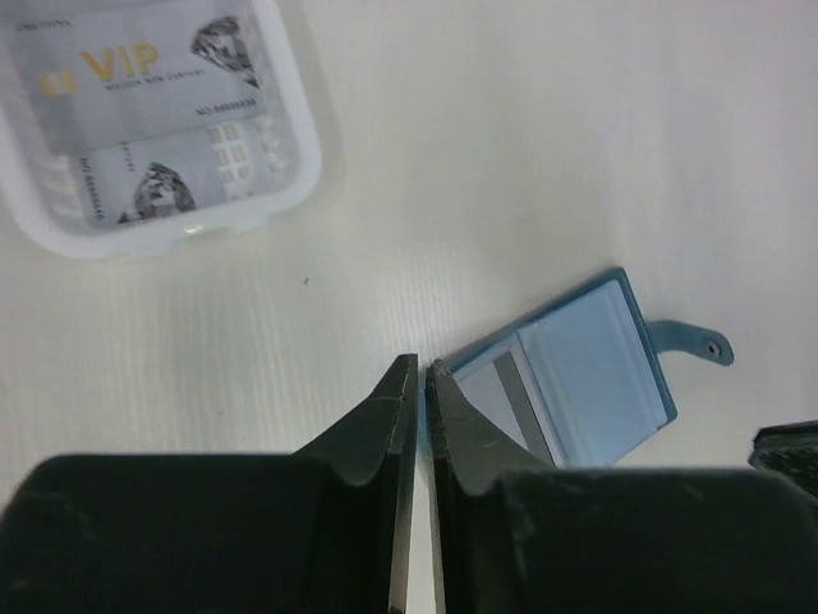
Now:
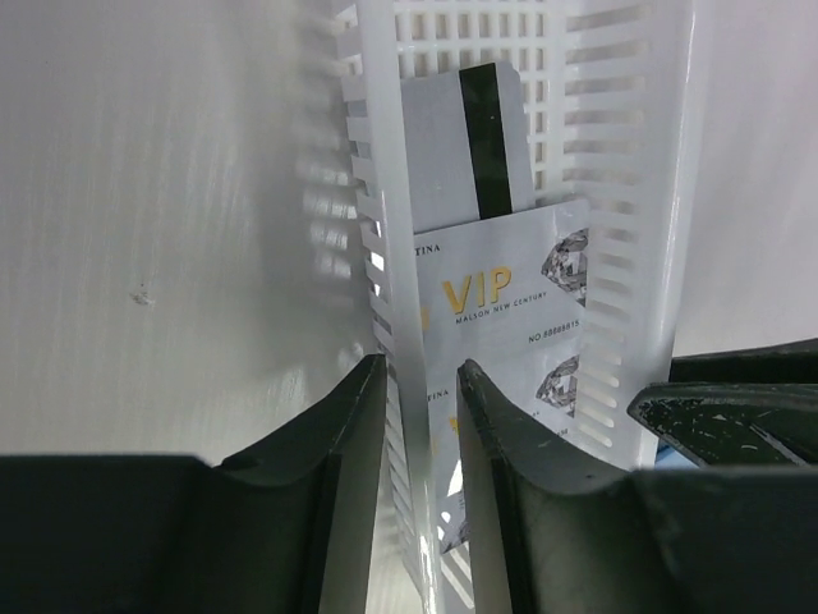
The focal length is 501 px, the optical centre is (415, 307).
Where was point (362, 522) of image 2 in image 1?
on the gripper
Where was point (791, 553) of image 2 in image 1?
on the gripper
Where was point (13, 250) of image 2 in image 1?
out of view
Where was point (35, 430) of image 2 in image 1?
out of view
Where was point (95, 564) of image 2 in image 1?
on the gripper
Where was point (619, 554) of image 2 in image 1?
on the gripper
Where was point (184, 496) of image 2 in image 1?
on the gripper
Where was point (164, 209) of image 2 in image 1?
out of view
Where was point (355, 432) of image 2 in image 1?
on the gripper
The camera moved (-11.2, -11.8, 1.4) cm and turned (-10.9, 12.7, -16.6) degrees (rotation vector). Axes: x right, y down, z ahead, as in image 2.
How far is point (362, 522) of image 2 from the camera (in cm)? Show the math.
Match in image 1: it moves with the camera, so can't triangulate
Depth ≈ 9.7 cm
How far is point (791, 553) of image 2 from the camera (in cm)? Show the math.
Match in image 1: it moves with the camera, so can't triangulate
Depth ≈ 3.0 cm
